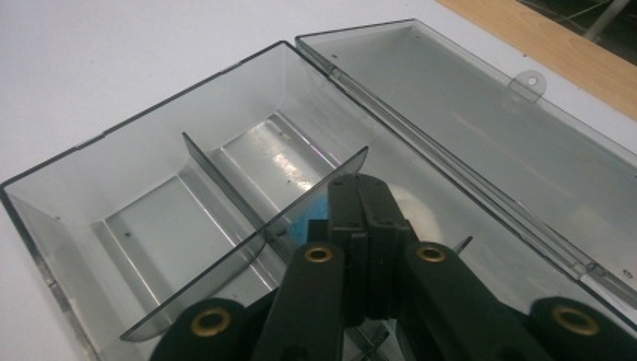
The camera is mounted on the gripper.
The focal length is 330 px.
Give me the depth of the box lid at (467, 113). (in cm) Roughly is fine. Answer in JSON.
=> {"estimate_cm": 20}
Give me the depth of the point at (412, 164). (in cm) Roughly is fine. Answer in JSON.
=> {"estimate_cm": 17}
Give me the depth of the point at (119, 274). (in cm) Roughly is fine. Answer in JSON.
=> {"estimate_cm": 14}
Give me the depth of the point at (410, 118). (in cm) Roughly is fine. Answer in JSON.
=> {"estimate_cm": 20}
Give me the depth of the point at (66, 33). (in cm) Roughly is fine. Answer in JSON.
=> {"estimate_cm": 21}
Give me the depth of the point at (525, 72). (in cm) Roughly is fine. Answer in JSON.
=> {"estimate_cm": 21}
